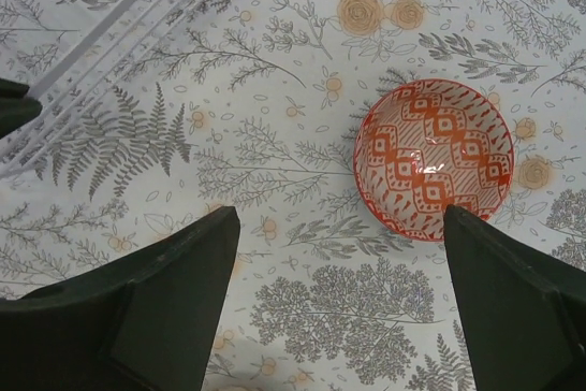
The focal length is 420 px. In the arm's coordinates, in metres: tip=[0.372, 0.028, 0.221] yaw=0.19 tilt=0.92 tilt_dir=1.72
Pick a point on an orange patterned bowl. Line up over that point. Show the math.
Orange patterned bowl: at (433, 143)
Going straight down, the gripper lands at: (331, 195)
Error right in the picture ≈ 0.085 m
Error up in the picture ≈ 0.044 m
Picture right, in the arm's axes = (cos(yaw), sin(yaw)) = (cos(0.19), sin(0.19)) = (0.982, 0.189)
Picture up, in the arm's axes = (-sin(yaw), cos(yaw)) = (-0.189, 0.982)
Move = error right × picture right + error up × picture up = 0.085 × (0.982, 0.189) + 0.044 × (-0.189, 0.982) = (0.075, 0.059) m
Goal = tip + move = (0.372, 0.028) + (0.075, 0.059) = (0.447, 0.087) m
Length of the move = √(0.075² + 0.059²) = 0.095 m
Lined up already (within 0.02 m)? 0.095 ≥ 0.02, so no
